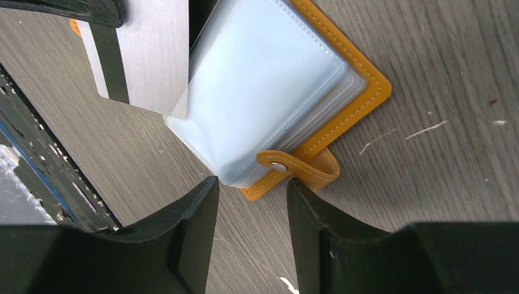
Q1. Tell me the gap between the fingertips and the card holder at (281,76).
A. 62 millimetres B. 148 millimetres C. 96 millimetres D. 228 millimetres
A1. A

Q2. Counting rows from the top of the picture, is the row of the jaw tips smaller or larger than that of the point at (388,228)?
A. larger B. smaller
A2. B

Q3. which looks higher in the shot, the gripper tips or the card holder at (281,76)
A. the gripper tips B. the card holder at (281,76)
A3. B

